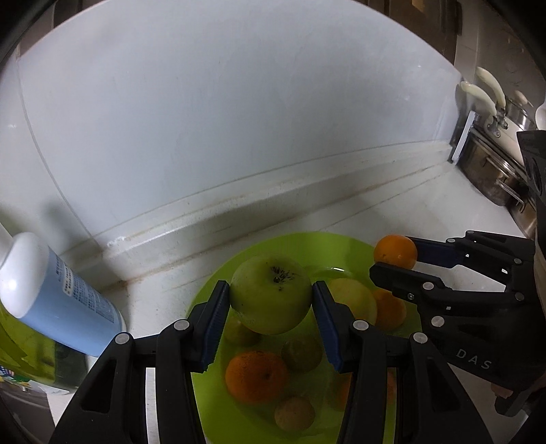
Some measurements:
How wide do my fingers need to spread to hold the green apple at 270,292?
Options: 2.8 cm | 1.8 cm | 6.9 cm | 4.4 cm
4.4 cm

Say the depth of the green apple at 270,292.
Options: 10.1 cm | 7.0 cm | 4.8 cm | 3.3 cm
10.1 cm

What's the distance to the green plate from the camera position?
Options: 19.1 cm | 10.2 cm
19.1 cm

